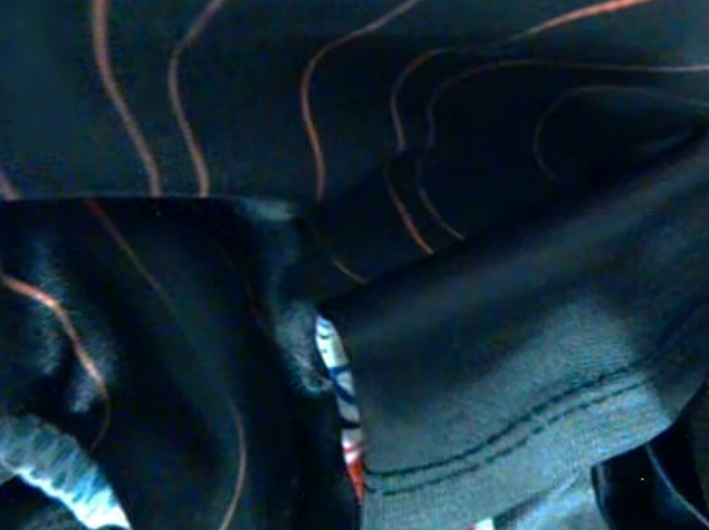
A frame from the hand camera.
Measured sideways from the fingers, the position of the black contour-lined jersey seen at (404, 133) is 5mm to the left.
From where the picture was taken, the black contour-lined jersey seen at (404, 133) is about 90mm away.
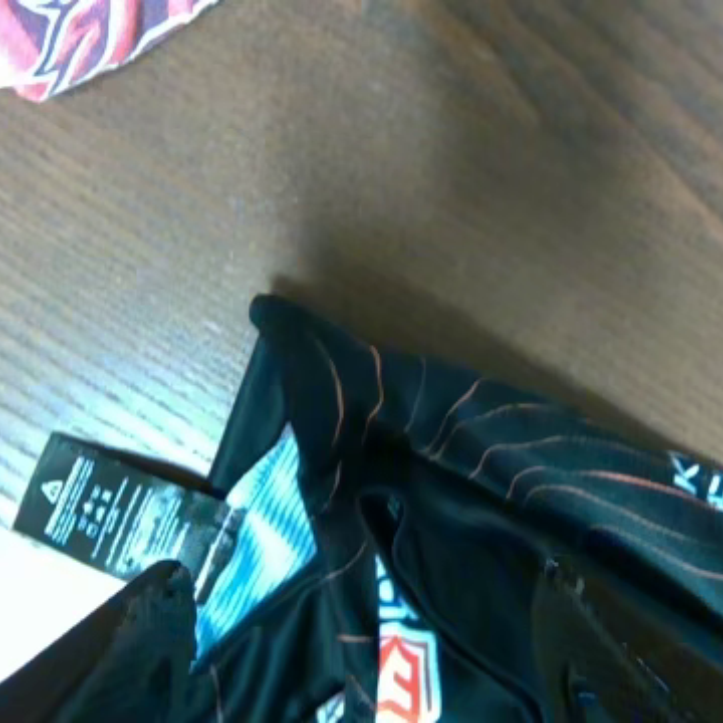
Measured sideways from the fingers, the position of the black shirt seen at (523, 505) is 46mm to the right.
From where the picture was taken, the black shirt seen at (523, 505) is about 190mm away.
